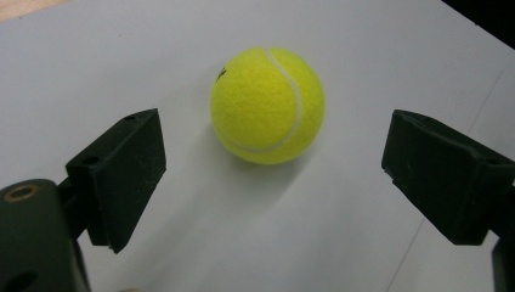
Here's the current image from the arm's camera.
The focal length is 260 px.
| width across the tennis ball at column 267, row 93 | 2.4 inches |
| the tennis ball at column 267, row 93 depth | 4.9 inches |
